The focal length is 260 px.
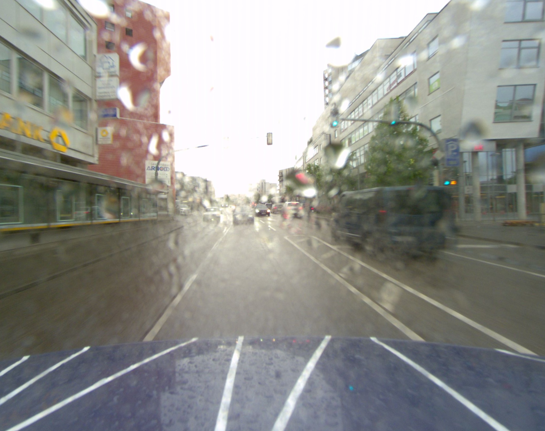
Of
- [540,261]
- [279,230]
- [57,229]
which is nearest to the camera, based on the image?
[540,261]

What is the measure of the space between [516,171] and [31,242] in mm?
35648

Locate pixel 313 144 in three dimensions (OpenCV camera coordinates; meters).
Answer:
(11.15, -20.11, 74.42)

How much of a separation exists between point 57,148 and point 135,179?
2224 cm

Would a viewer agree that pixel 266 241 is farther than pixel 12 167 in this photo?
Yes

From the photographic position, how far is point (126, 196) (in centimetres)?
1565

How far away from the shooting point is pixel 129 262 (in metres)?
7.59

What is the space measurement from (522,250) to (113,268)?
12683 millimetres

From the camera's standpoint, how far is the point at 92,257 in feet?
25.5

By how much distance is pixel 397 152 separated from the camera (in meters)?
24.9

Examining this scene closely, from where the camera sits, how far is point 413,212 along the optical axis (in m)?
5.98

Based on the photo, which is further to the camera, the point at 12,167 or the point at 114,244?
the point at 114,244

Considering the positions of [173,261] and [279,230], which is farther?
[279,230]

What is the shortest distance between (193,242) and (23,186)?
687 cm

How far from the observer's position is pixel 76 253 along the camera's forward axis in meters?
8.45

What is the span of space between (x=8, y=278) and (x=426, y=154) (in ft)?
97.8

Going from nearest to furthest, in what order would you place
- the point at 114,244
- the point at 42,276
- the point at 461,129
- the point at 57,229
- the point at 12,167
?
1. the point at 42,276
2. the point at 12,167
3. the point at 57,229
4. the point at 114,244
5. the point at 461,129

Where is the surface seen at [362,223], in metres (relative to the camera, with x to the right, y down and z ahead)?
(2.52, 0.23, 7.79)

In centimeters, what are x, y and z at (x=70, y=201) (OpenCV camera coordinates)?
(-863, -61, 996)

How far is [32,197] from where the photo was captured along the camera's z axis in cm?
909

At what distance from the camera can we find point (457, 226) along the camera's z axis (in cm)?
607

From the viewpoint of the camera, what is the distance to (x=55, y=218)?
10355mm

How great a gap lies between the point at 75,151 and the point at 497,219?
33.9 meters
